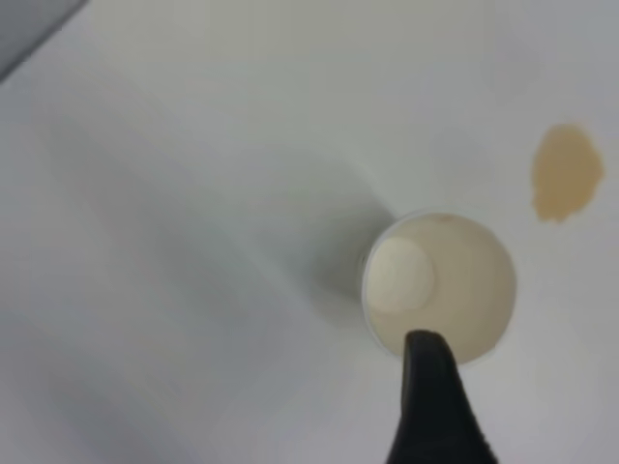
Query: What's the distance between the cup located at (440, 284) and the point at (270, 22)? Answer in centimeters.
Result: About 23.5 cm
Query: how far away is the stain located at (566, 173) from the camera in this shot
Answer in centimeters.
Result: About 46.9 cm
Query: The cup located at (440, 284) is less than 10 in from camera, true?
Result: No
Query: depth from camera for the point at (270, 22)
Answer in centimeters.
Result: About 44.8 cm
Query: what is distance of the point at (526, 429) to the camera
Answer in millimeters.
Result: About 472 mm
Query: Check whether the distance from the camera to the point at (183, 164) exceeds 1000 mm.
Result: No
